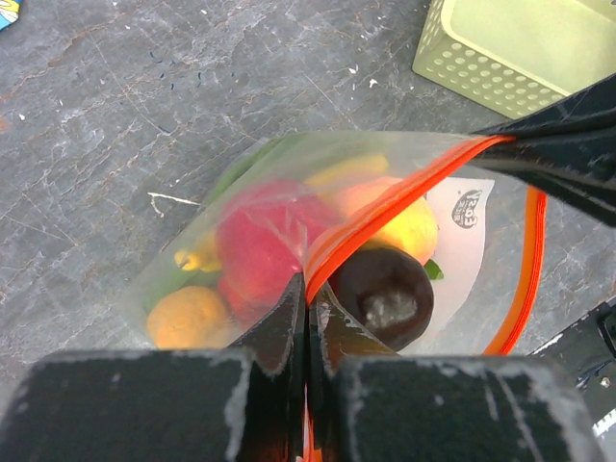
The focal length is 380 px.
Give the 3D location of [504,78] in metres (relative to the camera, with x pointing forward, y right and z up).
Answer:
(0.364, 0.187, 0.149)

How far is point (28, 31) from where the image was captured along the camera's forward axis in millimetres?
326

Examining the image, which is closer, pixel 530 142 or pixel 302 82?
pixel 530 142

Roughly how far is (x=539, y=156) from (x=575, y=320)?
0.40 m

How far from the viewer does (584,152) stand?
0.13 m

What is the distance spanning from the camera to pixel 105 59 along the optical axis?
0.34 m

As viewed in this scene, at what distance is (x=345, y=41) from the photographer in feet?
1.30

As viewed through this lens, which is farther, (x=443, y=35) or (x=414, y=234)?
(x=443, y=35)

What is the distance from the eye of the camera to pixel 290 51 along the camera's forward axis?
0.38 metres

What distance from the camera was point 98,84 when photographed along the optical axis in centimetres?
33.7

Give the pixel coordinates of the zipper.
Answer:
[385,207]

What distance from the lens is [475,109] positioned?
1.409 ft

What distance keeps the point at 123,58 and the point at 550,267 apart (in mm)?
506

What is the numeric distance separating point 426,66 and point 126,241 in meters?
0.34

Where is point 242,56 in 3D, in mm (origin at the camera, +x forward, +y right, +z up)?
(370, -71, 172)

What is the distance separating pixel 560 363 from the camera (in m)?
0.43

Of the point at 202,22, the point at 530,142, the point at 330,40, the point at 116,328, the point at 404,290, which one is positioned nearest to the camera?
the point at 530,142

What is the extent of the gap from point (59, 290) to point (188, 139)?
17.3 cm
